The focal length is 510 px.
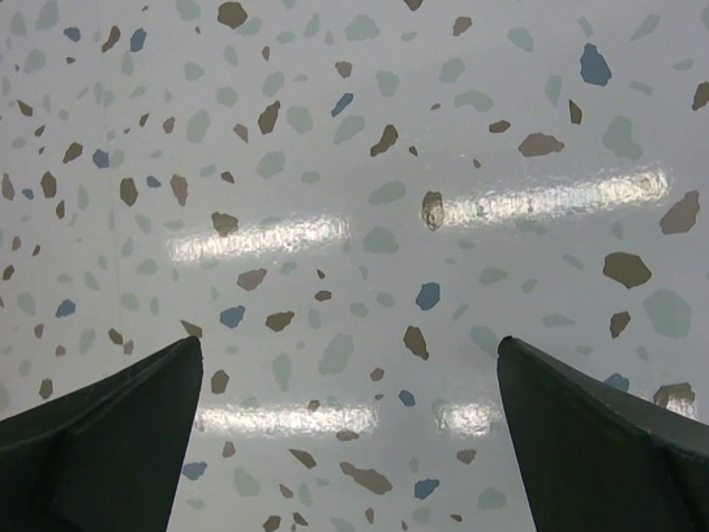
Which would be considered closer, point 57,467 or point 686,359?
point 57,467

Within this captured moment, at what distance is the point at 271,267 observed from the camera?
0.996ft

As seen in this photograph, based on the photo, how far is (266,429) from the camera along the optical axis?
302mm

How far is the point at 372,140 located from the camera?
0.286 m

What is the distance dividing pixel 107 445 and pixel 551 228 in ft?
0.732

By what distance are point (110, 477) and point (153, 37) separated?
31.8 centimetres

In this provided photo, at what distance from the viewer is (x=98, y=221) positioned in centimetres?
34.7

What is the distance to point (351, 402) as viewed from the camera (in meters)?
0.286

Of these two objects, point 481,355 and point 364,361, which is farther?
point 364,361

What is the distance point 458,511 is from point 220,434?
0.148 m

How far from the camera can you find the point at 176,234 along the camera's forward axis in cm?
32.6

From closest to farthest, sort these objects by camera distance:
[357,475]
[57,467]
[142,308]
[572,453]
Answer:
[57,467] < [572,453] < [357,475] < [142,308]

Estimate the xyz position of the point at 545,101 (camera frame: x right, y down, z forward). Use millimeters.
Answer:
(95, -82, 257)

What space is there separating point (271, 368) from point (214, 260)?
76 mm

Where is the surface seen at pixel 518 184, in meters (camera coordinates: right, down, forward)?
(0.083, -0.041, 0.261)

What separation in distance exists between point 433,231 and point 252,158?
11.8 cm

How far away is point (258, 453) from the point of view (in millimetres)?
303

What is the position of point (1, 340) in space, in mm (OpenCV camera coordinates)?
(-262, 56, 374)

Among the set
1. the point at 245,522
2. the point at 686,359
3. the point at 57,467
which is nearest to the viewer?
the point at 57,467

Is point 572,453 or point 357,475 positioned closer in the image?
point 572,453

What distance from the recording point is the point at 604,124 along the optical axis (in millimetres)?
249

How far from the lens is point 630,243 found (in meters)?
0.243

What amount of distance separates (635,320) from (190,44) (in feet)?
0.982
